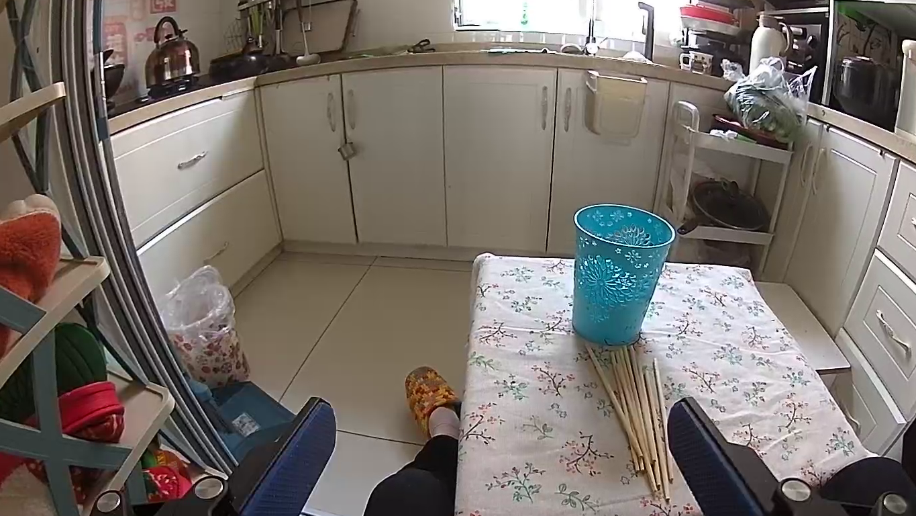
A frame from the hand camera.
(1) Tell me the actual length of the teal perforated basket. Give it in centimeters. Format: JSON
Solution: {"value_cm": 19.2}
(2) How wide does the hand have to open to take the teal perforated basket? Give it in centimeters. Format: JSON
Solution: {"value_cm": 10.8}
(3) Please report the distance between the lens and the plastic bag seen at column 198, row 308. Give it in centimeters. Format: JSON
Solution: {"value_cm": 84.8}
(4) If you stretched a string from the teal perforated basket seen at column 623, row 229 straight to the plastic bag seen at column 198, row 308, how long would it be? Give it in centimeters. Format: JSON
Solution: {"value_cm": 99.1}
